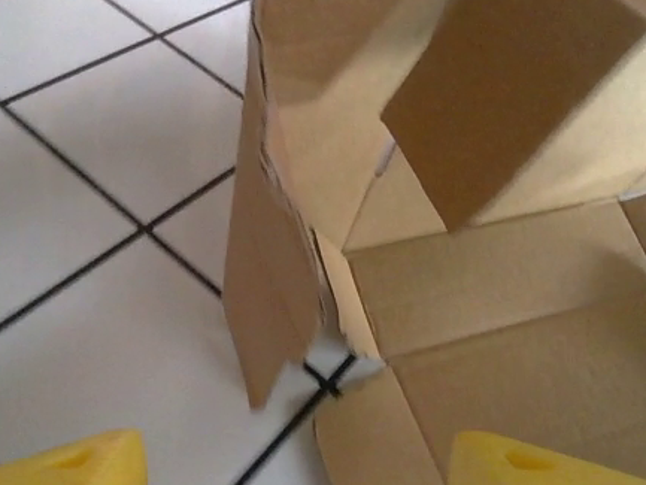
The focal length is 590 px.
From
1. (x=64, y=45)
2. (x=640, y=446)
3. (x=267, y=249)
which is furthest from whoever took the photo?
(x=64, y=45)

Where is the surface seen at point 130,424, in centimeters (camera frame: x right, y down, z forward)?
(-6.5, 6.1, 19.5)

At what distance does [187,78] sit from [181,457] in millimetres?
202

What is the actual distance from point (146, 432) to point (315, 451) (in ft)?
0.192

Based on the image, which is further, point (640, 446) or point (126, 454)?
point (640, 446)

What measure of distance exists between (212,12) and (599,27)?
291mm

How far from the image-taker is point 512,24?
12.8cm

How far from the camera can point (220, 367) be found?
0.216 m

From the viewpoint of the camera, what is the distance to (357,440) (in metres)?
0.211

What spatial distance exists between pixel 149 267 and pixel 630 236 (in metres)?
0.221

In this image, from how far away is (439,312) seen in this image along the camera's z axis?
25.3 cm

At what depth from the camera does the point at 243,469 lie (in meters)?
0.196

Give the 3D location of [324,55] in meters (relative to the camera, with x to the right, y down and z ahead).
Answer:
(0.000, -0.045, 0.143)

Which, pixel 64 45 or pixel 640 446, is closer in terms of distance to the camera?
pixel 640 446

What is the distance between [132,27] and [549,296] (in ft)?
0.862

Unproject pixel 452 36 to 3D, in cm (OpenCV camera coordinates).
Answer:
(3.1, -4.9, 14.2)

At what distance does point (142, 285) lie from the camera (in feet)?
0.751

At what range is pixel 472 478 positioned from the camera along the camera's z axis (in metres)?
0.085

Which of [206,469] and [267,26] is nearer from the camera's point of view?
[267,26]

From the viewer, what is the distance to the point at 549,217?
0.282 meters

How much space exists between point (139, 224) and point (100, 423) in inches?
3.43

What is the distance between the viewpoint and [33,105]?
27.4 centimetres

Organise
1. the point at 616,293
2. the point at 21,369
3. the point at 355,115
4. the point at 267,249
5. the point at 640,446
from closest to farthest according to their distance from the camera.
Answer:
the point at 267,249, the point at 355,115, the point at 21,369, the point at 640,446, the point at 616,293
